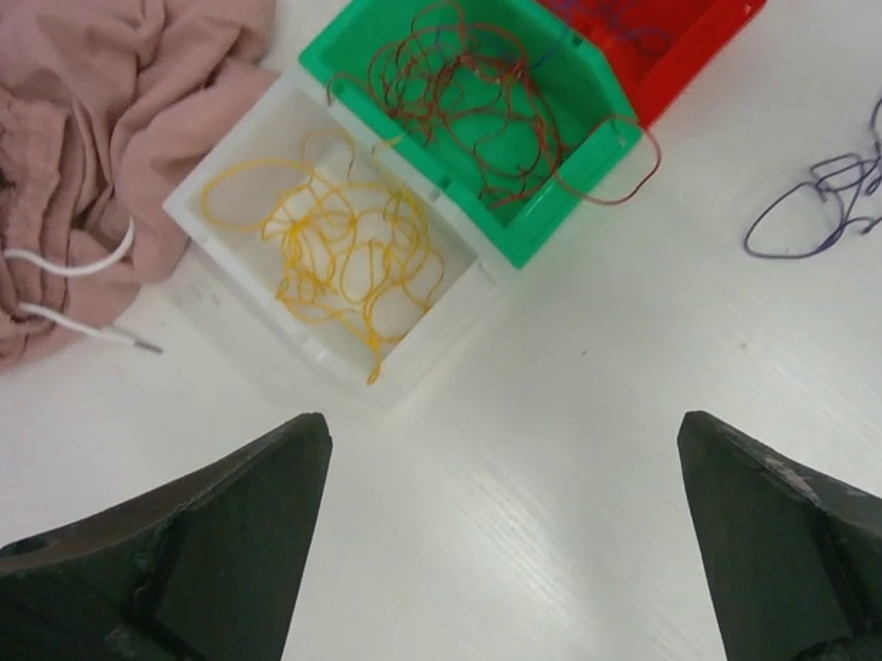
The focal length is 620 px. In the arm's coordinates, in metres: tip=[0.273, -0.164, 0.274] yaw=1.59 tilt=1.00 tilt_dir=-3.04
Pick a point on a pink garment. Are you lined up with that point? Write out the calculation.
Pink garment: at (91, 93)
Going straight down, the gripper lands at: (557, 415)
Gap right in the picture ~ -0.300 m
Gap up in the picture ~ 0.215 m
Picture right, in the arm's axes = (cos(yaw), sin(yaw)) = (cos(1.59), sin(1.59)) = (-0.019, 1.000)
Picture up, in the arm's axes = (-sin(yaw), cos(yaw)) = (-1.000, -0.019)
Move = gap right * picture right + gap up * picture up = -0.300 * (-0.019, 1.000) + 0.215 * (-1.000, -0.019) = (-0.209, -0.304) m
Target = tip + move = (0.273, -0.164) + (-0.209, -0.304) = (0.064, -0.468) m
Length of the move = sqrt((-0.209)**2 + (-0.304)**2) = 0.369 m
Lined up (within 0.02 m)? 0.369 >= 0.02, so no
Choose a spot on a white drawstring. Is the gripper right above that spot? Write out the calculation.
White drawstring: at (16, 255)
Going straight down, the gripper lands at: (557, 415)
Gap right in the picture ~ -0.349 m
Gap up in the picture ~ 0.108 m
Picture right, in the arm's axes = (cos(yaw), sin(yaw)) = (cos(1.59), sin(1.59)) = (-0.019, 1.000)
Picture up, in the arm's axes = (-sin(yaw), cos(yaw)) = (-1.000, -0.019)
Move = gap right * picture right + gap up * picture up = -0.349 * (-0.019, 1.000) + 0.108 * (-1.000, -0.019) = (-0.101, -0.351) m
Target = tip + move = (0.273, -0.164) + (-0.101, -0.351) = (0.172, -0.515) m
Length of the move = sqrt((-0.101)**2 + (-0.351)**2) = 0.365 m
Lined up (within 0.02 m)? 0.365 >= 0.02, so no
